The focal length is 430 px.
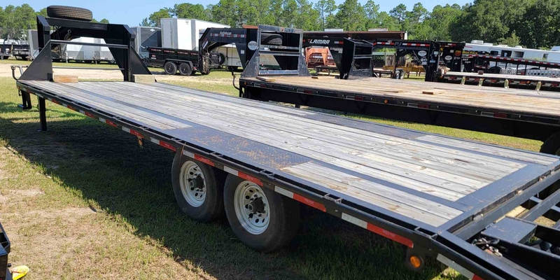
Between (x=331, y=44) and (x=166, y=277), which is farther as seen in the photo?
(x=331, y=44)

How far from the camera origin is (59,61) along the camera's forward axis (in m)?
36.1

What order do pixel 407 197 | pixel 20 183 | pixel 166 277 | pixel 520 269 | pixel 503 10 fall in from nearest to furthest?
pixel 520 269 < pixel 407 197 < pixel 166 277 < pixel 20 183 < pixel 503 10

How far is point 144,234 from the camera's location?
4.14m

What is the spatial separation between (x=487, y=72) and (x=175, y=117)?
27.5 metres

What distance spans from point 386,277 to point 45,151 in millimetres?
5999

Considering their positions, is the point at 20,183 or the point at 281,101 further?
the point at 281,101

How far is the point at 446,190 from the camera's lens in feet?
9.53

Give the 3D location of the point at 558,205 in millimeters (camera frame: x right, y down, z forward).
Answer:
(2213, 519, 3389)

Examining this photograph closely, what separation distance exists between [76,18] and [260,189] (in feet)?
25.9

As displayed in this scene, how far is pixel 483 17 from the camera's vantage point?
223ft

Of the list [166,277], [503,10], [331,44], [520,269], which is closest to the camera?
[520,269]

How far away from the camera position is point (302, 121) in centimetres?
551

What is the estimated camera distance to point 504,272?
6.55 ft

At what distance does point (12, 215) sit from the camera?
451 centimetres

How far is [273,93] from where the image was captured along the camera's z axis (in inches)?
366

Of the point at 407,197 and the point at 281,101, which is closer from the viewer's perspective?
the point at 407,197

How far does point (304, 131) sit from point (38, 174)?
3754 millimetres

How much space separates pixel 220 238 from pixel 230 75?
2324cm

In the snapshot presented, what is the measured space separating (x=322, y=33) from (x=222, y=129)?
34034 millimetres

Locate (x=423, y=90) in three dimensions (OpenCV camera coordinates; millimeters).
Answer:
(2716, -932, 8062)

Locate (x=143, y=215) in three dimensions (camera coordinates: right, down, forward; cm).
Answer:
(-147, 81, 458)

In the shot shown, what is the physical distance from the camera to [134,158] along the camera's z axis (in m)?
6.93
